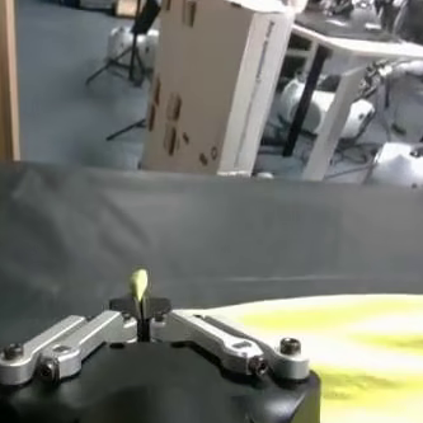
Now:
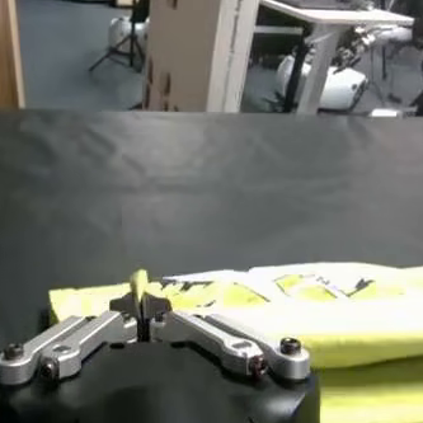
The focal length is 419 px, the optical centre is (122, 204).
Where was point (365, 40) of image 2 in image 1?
[381, 71]
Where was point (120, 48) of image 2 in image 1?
[119, 60]
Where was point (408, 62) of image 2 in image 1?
[410, 91]
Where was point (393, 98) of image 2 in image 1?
[397, 129]
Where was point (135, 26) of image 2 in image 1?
[136, 37]
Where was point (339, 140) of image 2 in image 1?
out of view
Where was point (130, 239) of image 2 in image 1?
out of view
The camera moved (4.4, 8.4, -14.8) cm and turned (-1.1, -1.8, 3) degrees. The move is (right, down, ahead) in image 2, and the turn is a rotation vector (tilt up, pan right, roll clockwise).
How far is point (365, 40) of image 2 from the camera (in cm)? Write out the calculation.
In image 1: (381, 71)
Lens distortion: small
Corrected for the turn = (381, 71) rotated by (1.1, 1.8, -3) degrees = (394, 45)
Parallax in x = 394 - 365 = 29 px
Pixels from centre = 394 - 122 = 272 px
Depth = (focal length × move right - pixels from centre × move ahead) / parallax = (419 × 4.4 - 272 × (-14.8)) / 29 = (1843.6 - (-4025.6)) / 29 = 5869.2 / 29 = 202.4 cm
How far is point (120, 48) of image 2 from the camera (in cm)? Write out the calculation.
In image 1: (119, 60)
Lens distortion: small
Corrected for the turn = (119, 60) rotated by (1.1, 1.8, -3) degrees = (124, 51)
Parallax in x = 124 - 120 = 4 px, too small to triangulate
Depth by eye ≈ 370.1 cm
